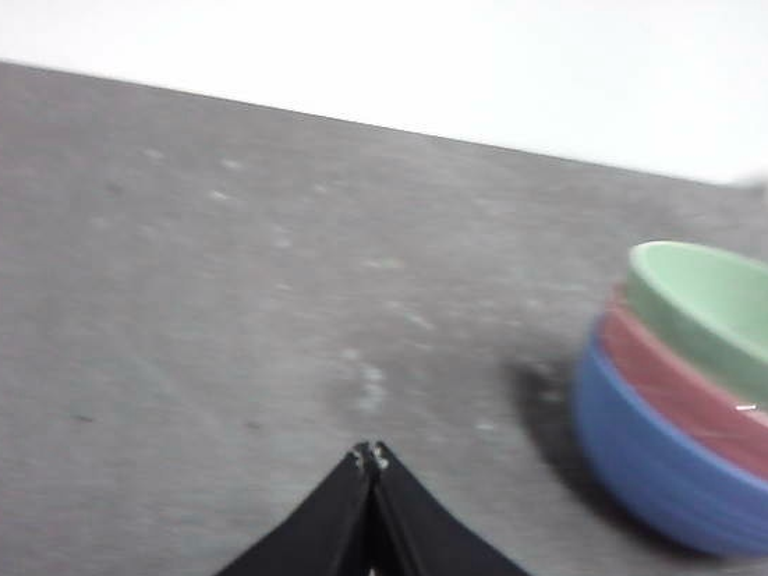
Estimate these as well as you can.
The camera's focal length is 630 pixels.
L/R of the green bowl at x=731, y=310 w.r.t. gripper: right
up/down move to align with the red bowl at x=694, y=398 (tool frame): 40 millimetres down
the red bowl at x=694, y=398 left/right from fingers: 128 millimetres to the right
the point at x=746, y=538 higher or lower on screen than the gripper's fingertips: lower
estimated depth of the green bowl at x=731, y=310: 354 millimetres
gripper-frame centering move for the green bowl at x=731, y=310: 201 millimetres to the right, then 39 millimetres down
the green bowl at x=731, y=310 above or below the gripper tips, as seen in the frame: above
